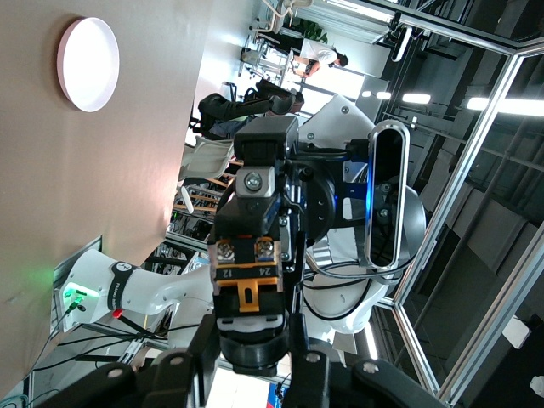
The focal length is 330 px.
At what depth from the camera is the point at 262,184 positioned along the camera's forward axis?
161 millimetres

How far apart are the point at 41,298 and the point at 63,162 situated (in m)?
0.322

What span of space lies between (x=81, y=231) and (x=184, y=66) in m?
0.697

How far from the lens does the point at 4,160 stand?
544 mm

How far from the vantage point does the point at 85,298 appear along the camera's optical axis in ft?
2.698

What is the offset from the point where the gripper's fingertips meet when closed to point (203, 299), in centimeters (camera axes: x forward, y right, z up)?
(64.0, -16.4, -16.3)

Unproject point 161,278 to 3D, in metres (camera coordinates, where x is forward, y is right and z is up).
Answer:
(0.861, -0.298, -0.185)

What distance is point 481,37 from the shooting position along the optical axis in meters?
1.150

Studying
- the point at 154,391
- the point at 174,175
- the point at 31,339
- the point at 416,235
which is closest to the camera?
the point at 154,391

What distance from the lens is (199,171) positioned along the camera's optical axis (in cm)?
217.3

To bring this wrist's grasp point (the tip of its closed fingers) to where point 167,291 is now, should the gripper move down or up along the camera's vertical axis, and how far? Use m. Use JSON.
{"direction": "down", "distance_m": 0.153}

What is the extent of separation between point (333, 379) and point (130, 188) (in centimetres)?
105.5

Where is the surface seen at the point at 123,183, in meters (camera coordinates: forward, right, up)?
(0.987, -0.455, 0.074)

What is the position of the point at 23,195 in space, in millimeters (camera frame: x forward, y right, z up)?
(607, -467, 22)

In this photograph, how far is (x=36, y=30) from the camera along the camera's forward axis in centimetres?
53.3

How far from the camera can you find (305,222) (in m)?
0.227

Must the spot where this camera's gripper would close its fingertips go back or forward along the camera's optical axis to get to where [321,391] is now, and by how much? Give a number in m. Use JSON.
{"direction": "back", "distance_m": 0.073}

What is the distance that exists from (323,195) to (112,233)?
954 mm

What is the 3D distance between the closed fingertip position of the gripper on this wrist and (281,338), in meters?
0.018

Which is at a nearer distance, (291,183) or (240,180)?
(240,180)

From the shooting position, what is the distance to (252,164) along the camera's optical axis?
168 mm

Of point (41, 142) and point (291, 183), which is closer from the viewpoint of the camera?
point (291, 183)

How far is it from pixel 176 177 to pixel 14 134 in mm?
926

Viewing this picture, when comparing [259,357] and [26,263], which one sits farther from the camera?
[26,263]

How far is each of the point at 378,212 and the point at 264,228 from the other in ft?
0.330

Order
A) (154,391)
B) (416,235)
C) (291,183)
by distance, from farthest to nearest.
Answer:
1. (416,235)
2. (291,183)
3. (154,391)

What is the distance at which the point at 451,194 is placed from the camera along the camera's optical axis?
1.357m
